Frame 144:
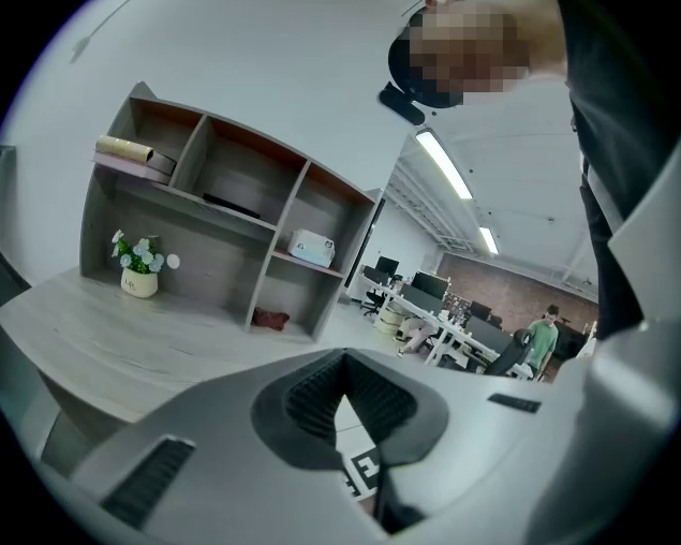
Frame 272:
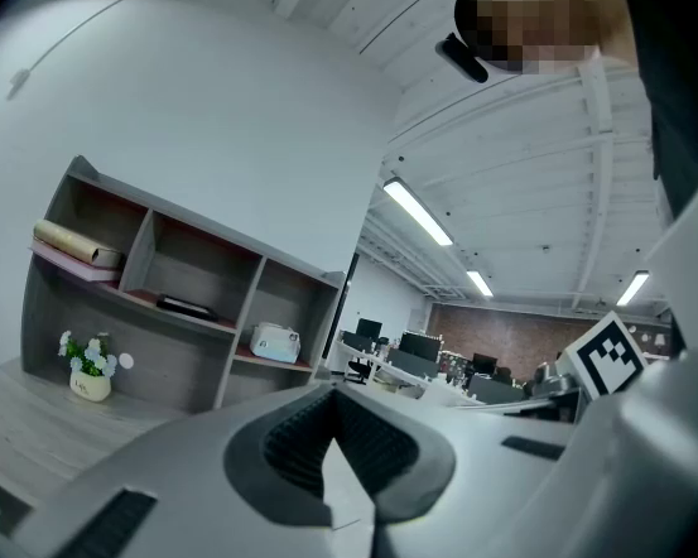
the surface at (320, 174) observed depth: 2.3 feet
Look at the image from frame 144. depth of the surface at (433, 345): 8.6 feet
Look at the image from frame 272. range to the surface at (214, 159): 1.6 feet
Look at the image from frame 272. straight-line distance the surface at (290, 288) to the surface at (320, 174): 1.5 feet
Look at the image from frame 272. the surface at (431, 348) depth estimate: 7.5 feet
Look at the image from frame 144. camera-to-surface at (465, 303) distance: 6.6 feet
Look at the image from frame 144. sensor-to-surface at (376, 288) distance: 10.3 feet
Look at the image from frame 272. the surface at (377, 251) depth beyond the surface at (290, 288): 11.4 feet
